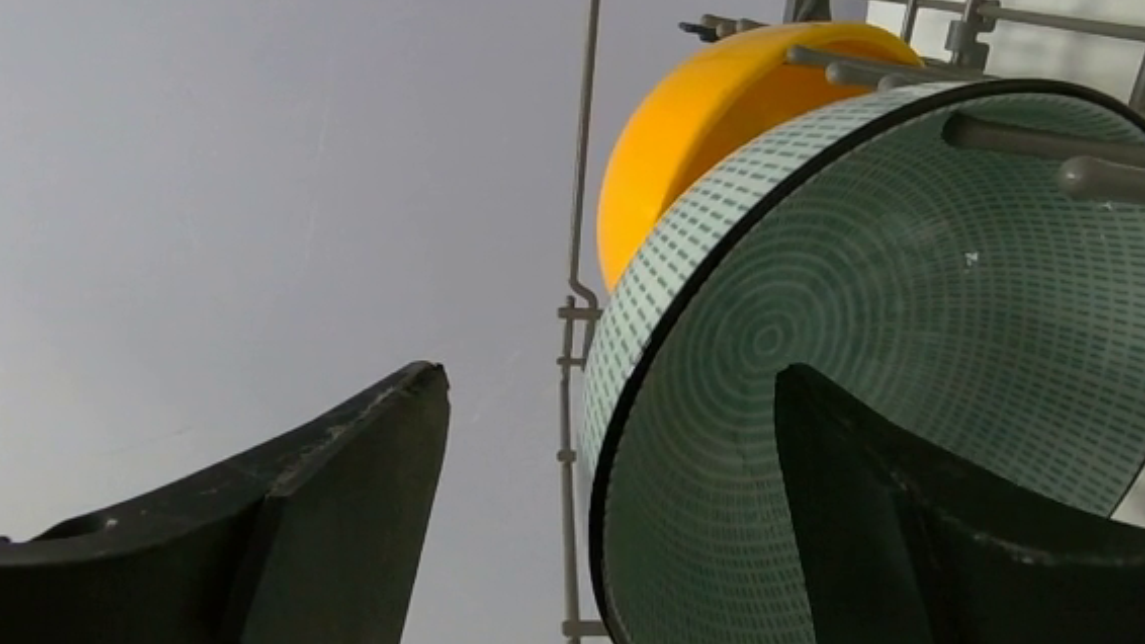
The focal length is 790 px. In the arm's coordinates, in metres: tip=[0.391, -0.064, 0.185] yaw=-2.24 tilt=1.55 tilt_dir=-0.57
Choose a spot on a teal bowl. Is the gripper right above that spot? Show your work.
Teal bowl: pixel (1008, 316)
Where the gripper would land: (730, 381)
Offset right in the picture ~ 0.019 m
Offset up in the picture ~ 0.007 m
Picture right, in the arm's axes = (cos(yaw), sin(yaw)) = (cos(-2.24), sin(-2.24)) = (-0.620, -0.784)
Picture up, in the arm's axes = (-sin(yaw), cos(yaw)) = (0.784, -0.620)
Move = offset right * picture right + offset up * picture up = 0.019 * (-0.620, -0.784) + 0.007 * (0.784, -0.620) = (-0.006, -0.019) m
Target = tip + move = (0.391, -0.064) + (-0.006, -0.019) = (0.385, -0.083) m
Length of the move = sqrt((-0.006)**2 + (-0.019)**2) = 0.01992 m
Lined up (within 0.02 m)? 0.01992 < 0.02, so yes
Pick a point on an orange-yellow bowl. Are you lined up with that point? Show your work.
Orange-yellow bowl: pixel (739, 88)
Where the gripper would land: (730, 381)
Offset right in the picture ~ 0.014 m
Offset up in the picture ~ 0.066 m
Picture right, in the arm's axes = (cos(yaw), sin(yaw)) = (cos(-2.24), sin(-2.24)) = (-0.620, -0.784)
Picture up, in the arm's axes = (-sin(yaw), cos(yaw)) = (0.784, -0.620)
Move = offset right * picture right + offset up * picture up = 0.014 * (-0.620, -0.784) + 0.066 * (0.784, -0.620) = (0.043, -0.052) m
Target = tip + move = (0.391, -0.064) + (0.043, -0.052) = (0.434, -0.116) m
Length of the move = sqrt(0.043**2 + (-0.052)**2) = 0.067 m
Lined up (within 0.02 m)? 0.067 >= 0.02, so no
